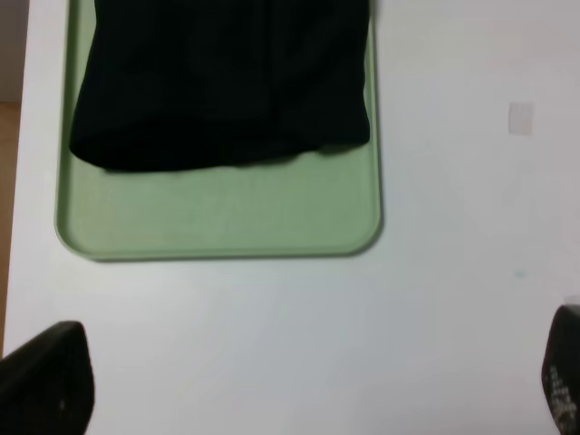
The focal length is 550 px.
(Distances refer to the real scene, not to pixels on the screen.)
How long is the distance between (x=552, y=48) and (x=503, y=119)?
0.080 meters

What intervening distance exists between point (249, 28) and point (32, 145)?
215 millimetres

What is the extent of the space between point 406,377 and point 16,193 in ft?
1.174

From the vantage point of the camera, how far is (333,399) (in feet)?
1.431

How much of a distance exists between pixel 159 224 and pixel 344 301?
6.57 inches

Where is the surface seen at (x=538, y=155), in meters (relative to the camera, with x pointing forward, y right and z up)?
(0.470, 0.211, 0.050)

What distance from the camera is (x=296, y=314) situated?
450mm

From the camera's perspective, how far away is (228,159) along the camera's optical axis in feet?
1.513

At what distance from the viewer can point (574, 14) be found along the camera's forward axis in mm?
492

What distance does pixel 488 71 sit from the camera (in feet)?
1.591

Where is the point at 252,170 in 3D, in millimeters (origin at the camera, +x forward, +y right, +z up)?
(470, -31, 37)

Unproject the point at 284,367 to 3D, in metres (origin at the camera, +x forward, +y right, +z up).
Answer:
(0.442, -0.004, -0.122)

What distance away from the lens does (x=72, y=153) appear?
0.434 meters

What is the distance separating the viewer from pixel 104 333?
45.1 cm

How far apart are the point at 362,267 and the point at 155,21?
0.834ft

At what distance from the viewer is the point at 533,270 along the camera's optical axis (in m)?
0.452

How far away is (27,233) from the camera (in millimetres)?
467
